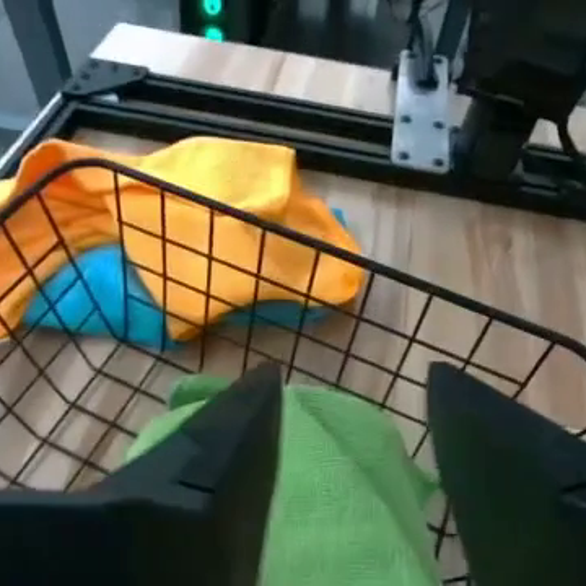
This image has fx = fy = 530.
1. Does the basket seen at x=18, y=417 come before or after the image centre in a right-to-left scan?
After.
2. If this image were split down the middle into two tiles, which tile would hold the part of the basket seen at x=18, y=417, left or right?
Left.
